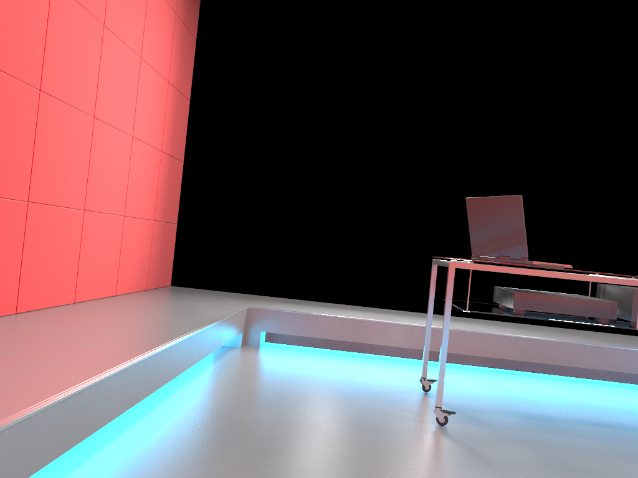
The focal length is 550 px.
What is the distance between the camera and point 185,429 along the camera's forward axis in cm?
193

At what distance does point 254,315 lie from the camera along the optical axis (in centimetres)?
357

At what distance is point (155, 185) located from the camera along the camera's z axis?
154 inches

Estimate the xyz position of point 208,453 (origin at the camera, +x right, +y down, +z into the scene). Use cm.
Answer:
(-35, 67, 173)

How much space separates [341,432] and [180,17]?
328 centimetres

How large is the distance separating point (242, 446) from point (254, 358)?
1.38 meters

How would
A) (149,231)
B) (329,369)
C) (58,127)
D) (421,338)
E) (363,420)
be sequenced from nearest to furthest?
(363,420) → (58,127) → (329,369) → (421,338) → (149,231)

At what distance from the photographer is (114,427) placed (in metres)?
1.88

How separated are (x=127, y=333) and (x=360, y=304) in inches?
92.3

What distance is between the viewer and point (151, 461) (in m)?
1.63

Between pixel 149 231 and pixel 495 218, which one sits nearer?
pixel 495 218

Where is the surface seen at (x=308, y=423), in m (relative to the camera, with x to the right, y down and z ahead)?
(-0.04, 0.71, 2.12)

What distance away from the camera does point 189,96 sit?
14.5 ft

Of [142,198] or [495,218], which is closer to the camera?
[495,218]

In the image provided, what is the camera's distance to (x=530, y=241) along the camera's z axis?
166 inches

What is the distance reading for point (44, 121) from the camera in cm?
251

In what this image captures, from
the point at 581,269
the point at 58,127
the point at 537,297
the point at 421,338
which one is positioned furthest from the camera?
the point at 581,269

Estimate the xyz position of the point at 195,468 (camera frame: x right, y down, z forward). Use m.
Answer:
(-0.36, 0.67, 1.61)

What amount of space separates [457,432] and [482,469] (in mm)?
365

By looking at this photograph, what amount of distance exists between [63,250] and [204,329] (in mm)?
863

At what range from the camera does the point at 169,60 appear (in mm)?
3931

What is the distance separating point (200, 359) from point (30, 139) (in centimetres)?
123
